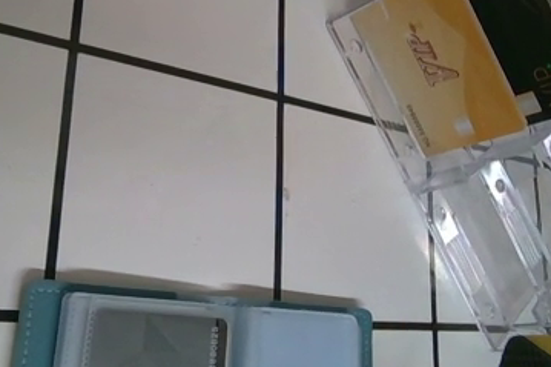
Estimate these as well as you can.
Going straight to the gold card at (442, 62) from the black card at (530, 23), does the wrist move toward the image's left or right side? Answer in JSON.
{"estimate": "left"}

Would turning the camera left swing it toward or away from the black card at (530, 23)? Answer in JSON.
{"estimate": "away from"}

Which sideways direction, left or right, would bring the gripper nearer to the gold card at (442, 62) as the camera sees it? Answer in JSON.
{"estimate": "right"}

